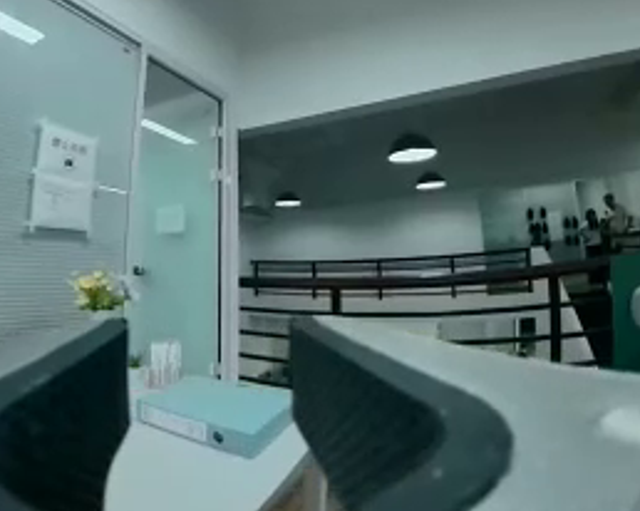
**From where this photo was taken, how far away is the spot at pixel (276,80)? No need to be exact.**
It's about 259 cm away.

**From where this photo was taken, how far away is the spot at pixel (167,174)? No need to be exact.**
It's about 256 cm away.

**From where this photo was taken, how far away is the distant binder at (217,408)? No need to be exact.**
It's about 85 cm away.

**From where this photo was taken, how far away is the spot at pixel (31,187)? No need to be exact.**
It's about 117 cm away.

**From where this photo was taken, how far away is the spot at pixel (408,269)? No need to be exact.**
It's about 690 cm away.

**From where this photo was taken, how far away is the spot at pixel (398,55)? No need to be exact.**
It's about 231 cm away.

